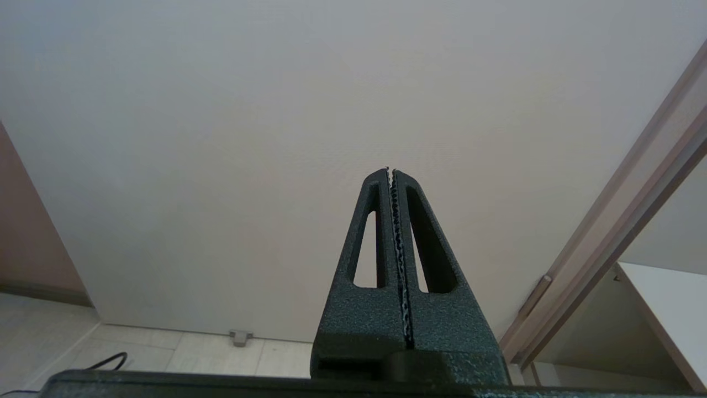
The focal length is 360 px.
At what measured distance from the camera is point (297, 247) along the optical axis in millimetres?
650

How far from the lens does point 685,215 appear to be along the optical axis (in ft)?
1.678

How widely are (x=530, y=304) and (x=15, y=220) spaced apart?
1078 millimetres

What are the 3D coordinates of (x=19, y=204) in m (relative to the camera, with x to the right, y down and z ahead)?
(-0.678, 0.007, 0.709)

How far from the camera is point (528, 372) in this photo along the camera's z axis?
32.04 inches

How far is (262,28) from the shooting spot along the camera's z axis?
0.425 metres

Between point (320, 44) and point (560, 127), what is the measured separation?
0.340 metres

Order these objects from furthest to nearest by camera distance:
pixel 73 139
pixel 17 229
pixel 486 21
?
pixel 17 229, pixel 73 139, pixel 486 21

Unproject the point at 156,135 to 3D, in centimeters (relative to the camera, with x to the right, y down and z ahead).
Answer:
(-29.4, -9.7, 52.1)

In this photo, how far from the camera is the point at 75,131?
0.523 meters

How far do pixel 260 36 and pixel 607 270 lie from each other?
25.84 inches

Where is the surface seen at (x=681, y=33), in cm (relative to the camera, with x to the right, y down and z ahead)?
(37.4, -19.1, 40.0)

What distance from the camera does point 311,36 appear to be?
0.427 meters

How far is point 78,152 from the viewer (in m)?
0.546

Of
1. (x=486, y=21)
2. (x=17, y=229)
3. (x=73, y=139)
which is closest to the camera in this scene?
(x=486, y=21)

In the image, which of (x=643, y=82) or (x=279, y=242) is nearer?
(x=643, y=82)

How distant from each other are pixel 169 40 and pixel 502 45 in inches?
16.10

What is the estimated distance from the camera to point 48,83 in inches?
18.91

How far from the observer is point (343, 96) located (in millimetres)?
471

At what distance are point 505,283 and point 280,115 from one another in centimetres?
52.0

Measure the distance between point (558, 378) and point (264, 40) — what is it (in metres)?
0.888

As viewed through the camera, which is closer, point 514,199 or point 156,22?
point 156,22
